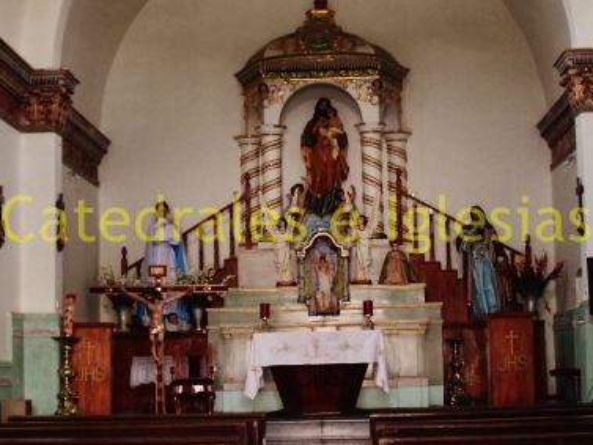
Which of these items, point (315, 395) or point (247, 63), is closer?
point (315, 395)

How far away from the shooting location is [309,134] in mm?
18010

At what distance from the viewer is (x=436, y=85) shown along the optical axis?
1843 cm

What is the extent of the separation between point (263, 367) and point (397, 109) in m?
5.65

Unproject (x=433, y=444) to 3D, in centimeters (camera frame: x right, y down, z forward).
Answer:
(83, 134, 750)

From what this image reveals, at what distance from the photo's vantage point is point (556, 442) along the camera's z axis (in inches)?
307

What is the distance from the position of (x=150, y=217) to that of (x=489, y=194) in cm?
496

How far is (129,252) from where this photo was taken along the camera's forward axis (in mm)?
17851

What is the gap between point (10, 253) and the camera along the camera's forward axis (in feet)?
43.9

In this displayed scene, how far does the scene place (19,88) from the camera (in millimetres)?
13506

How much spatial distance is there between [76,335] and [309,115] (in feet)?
20.6

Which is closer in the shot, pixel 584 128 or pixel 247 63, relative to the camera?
pixel 584 128

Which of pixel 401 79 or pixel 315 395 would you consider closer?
pixel 315 395

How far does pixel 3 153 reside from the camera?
13238 mm

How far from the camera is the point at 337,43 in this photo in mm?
17754

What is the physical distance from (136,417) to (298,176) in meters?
7.98

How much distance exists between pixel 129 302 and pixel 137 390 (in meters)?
1.33

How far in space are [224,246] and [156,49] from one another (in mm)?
3141

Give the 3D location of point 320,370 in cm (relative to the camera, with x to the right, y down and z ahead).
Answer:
(27, 172, 1436)

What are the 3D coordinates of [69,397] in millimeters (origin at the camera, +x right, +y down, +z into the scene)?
(-2442, 1880, 13256)

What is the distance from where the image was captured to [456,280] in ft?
57.1
